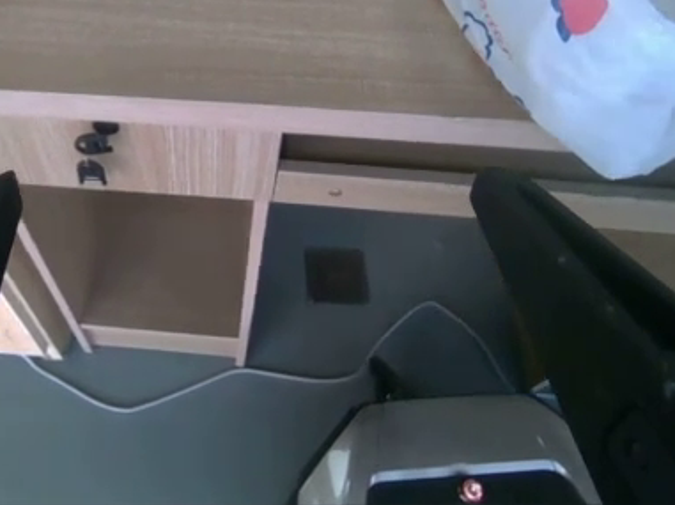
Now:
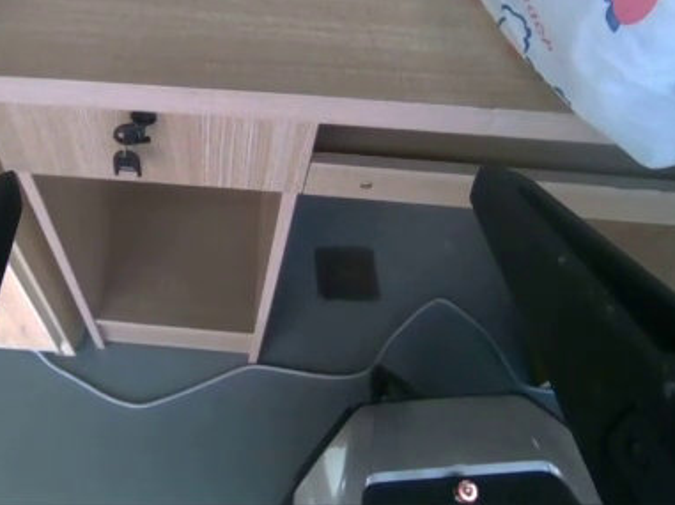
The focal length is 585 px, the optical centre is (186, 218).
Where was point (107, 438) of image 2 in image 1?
[92, 443]
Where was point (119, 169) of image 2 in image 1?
[84, 178]
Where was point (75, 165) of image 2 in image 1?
[43, 174]
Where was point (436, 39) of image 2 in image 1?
[400, 46]
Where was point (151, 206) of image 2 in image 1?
[137, 210]
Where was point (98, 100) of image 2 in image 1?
[59, 110]
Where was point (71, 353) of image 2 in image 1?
[58, 357]
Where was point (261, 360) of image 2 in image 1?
[248, 364]
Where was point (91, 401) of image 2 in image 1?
[77, 405]
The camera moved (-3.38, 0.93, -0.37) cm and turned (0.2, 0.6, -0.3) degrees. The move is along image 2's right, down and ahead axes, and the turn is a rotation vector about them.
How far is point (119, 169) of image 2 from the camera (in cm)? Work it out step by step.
Same point in image 1: (84, 178)
Lens distortion: small
With the camera's turn undone = (84, 178) rotated by (-0.2, -0.6, 0.3) degrees = (78, 179)
Parallax in x = 78 - 119 = -41 px
Pixels from centre = 78 - 186 = -108 px
Depth = (focal length * move right - pixels from centre * move ahead) / parallax = (585 * (-3.38) - (-108) * (-0.37)) / (-41) = (-1977.3 - 39.96) / (-41) = -2017.26 / (-41) = 49.2 cm
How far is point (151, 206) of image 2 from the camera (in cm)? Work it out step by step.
Same point in image 1: (137, 210)
Lens distortion: small
With the camera's turn undone = (137, 210) rotated by (-0.2, -0.6, 0.3) degrees = (131, 212)
Parallax in x = 131 - 151 = -20 px
Pixels from centre = 131 - 186 = -55 px
Depth = (focal length * move right - pixels from centre * move ahead) / parallax = (585 * (-3.38) - (-55) * (-0.37)) / (-20) = (-1977.3 - 20.35) / (-20) = -1997.65 / (-20) = 99.9 cm
